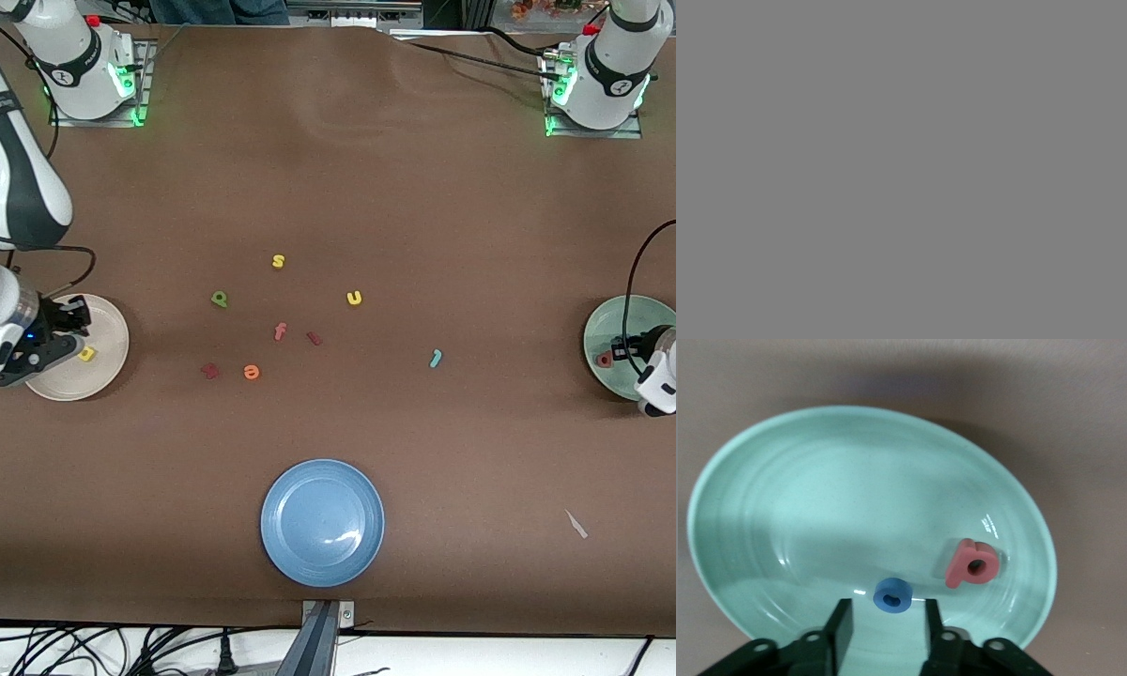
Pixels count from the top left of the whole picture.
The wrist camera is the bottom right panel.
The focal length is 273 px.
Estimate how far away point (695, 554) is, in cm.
14.9
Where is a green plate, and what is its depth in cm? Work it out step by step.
Location: (818, 479)
Edge pixels: (688, 541), (1052, 541)
Apparent size = 1052 − 688 = 364 px
Real size ≈ 18.4 cm
Depth = focal length × real size / apparent size = 273 × 18.4 / 364 = 13.8 cm
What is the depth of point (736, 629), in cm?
23.0
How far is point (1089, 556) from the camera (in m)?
0.16
